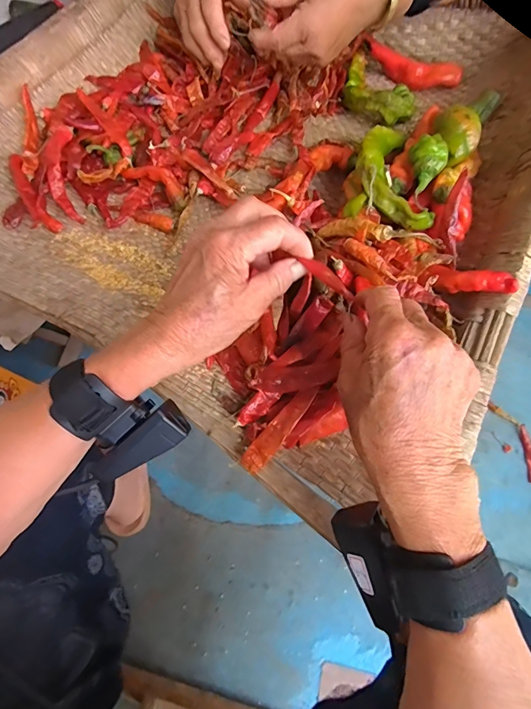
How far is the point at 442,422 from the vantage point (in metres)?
0.221

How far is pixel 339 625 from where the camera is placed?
2.071 ft

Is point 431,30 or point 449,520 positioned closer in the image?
point 449,520

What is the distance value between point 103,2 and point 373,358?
0.579m

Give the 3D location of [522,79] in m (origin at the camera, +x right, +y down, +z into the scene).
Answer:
(0.285, -0.304, 0.436)

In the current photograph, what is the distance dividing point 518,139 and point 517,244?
0.470 feet

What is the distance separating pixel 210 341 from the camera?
0.253 metres

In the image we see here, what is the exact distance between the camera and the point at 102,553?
36.4 centimetres

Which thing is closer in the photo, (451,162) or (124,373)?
(124,373)

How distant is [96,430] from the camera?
0.829 feet

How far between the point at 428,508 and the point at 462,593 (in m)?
0.039

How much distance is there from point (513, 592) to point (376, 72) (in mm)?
837

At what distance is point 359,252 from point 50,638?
1.324 feet

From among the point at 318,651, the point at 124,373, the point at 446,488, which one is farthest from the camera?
the point at 318,651

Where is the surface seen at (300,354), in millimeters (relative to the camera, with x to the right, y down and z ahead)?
(29, 0, 332)

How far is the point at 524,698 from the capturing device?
18.2 cm

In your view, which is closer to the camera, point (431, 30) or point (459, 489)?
point (459, 489)

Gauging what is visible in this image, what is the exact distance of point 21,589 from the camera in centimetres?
28.8

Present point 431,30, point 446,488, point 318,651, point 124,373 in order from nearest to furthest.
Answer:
point 446,488, point 124,373, point 431,30, point 318,651

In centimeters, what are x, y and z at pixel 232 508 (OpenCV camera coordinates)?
(-5.8, 27.1, 69.5)

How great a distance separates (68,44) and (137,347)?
1.524 feet

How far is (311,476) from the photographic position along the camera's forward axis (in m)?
0.325

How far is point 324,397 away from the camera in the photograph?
0.321 metres
